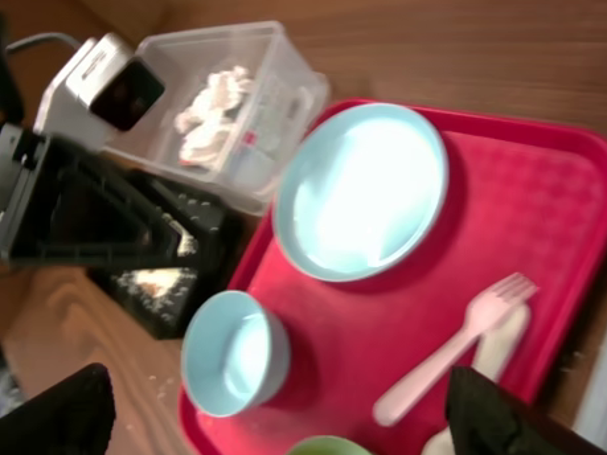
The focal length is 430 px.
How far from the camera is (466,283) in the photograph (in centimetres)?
34.4

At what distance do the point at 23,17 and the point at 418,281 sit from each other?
796 millimetres

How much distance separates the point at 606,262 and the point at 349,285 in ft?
0.640

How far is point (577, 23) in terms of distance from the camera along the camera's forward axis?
1.191 ft

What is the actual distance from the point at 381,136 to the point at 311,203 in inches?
3.89

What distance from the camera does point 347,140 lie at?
1.503 ft

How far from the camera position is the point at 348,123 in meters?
0.457

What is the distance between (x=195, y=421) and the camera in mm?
463

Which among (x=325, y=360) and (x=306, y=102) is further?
(x=306, y=102)

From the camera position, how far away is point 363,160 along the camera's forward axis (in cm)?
44.0

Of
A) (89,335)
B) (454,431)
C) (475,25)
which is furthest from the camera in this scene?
(89,335)

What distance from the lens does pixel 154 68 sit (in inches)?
25.35

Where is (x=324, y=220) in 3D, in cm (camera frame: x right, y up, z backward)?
(2.1, 0.8, -44.5)

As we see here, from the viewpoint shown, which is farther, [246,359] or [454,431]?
[246,359]

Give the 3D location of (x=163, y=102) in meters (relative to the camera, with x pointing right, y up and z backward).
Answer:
(-0.226, 0.201, -0.677)

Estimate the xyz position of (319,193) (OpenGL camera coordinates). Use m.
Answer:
(0.016, 0.036, -0.460)

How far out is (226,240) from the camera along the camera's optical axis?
505 mm

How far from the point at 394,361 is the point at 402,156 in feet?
0.613

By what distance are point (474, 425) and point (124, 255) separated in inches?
6.70

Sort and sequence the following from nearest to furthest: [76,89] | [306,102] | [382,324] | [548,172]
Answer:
[76,89]
[548,172]
[382,324]
[306,102]

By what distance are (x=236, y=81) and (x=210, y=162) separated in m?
0.113

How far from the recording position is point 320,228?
1.457 feet
